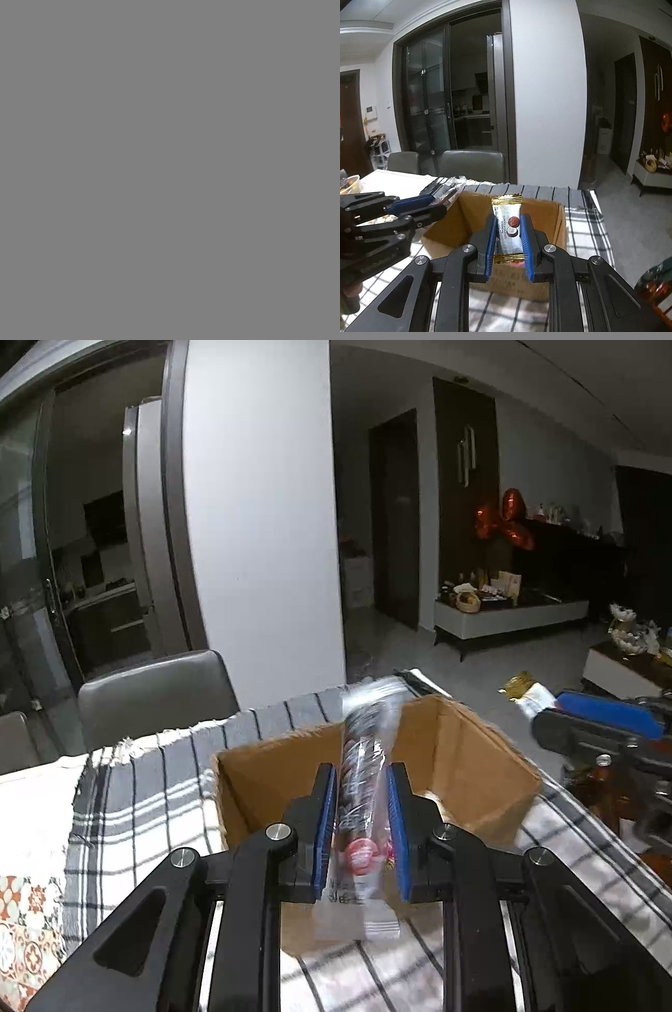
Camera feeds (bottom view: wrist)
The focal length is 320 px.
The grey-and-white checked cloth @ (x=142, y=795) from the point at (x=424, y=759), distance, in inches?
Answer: 16.5 in
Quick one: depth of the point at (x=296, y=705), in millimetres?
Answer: 599 mm
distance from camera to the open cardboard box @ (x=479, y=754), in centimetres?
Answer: 27.2 cm
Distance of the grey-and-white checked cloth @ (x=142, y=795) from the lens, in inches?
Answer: 15.9 in
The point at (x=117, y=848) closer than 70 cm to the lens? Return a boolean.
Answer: True
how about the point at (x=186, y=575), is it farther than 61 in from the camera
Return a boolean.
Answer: False
